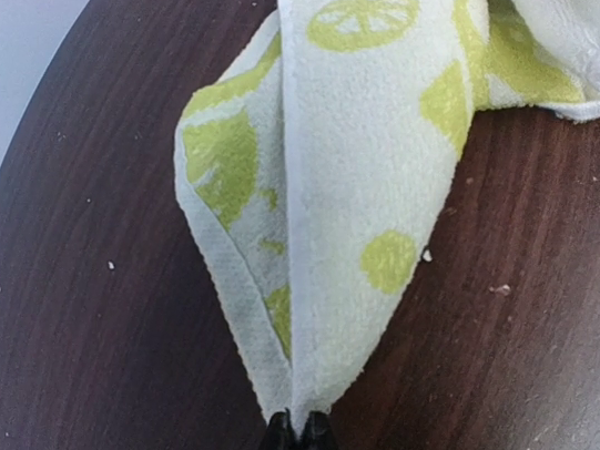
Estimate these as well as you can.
Operator: what is distance between the cloth at pixel (x=352, y=181) and the spot at pixel (x=256, y=426)
(in metres)
Robot: 0.090 metres.
Operator: What's the depth of the cloth at pixel (x=352, y=181) in this frame? (in metres)
Robot: 0.098 metres.
Operator: Would you say the spot at pixel (x=276, y=88) lies more than 0.06 metres from where the camera is? Yes or no?
Robot: Yes.
Operator: the depth at the spot at pixel (x=199, y=125)? (in metres)
Robot: 0.136 metres.
Operator: Relative to the spot at pixel (x=342, y=270), how far back does the spot at pixel (x=199, y=131) sit? (in metres)
Robot: 0.041 metres.
Operator: Looking at this photo, what's the depth of the spot at pixel (x=256, y=426)? (in metres)
Robot: 0.118 metres.
